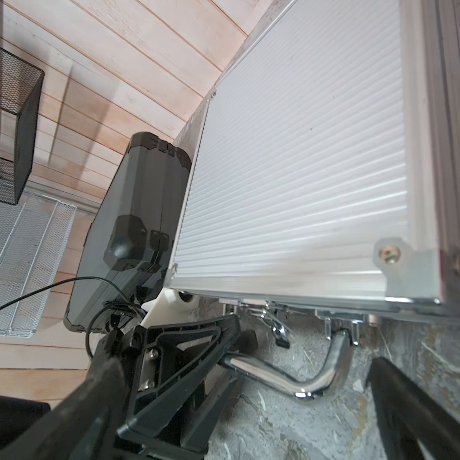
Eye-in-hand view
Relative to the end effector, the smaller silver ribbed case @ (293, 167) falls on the right.
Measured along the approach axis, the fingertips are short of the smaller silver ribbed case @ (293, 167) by 7.6 centimetres.
